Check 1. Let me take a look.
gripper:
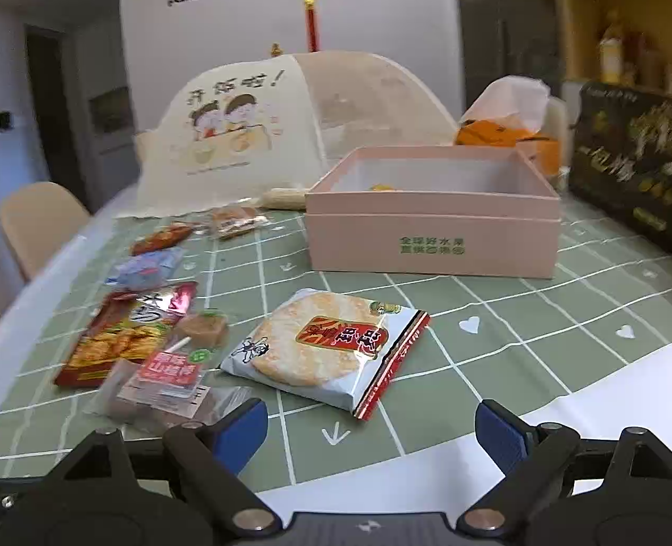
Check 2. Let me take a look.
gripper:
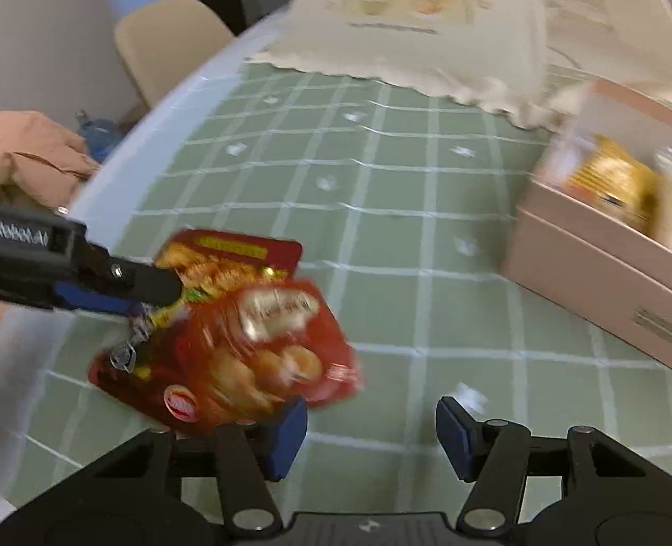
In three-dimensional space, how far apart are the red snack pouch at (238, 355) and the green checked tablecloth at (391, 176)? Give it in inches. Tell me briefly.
It comes to 7.0 inches.

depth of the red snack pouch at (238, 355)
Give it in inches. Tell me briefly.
6.2 inches, roughly.

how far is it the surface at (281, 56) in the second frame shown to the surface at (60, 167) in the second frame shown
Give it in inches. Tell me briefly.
Close to 19.7 inches.

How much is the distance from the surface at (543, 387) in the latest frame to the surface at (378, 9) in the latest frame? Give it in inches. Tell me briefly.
Straight line: 16.8 inches.

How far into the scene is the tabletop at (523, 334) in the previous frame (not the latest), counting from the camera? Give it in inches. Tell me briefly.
The depth is 8.8 inches.

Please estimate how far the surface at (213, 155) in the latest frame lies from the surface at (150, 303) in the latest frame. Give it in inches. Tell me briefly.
Straight line: 8.0 inches.

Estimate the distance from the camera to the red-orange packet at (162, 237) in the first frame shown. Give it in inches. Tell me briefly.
Estimated at 17.1 inches.

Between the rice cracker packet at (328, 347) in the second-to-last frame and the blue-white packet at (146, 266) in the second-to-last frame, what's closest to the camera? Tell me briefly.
It looks like the rice cracker packet is nearer.

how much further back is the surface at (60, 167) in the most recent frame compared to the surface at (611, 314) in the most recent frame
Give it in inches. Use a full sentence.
The surface at (60, 167) in the most recent frame sits 17.9 inches further back.

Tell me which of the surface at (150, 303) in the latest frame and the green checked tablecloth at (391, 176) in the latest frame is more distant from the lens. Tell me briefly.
The green checked tablecloth at (391, 176) in the latest frame.

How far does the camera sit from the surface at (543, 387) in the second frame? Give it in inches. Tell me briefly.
6.4 inches or so.

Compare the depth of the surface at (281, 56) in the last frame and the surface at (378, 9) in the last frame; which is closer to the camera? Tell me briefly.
The surface at (378, 9) in the last frame is nearer.

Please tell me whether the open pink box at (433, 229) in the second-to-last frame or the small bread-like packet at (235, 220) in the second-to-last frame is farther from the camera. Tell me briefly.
The more distant is the small bread-like packet.

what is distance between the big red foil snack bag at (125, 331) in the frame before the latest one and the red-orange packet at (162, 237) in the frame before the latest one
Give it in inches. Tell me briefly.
Roughly 7.9 inches.

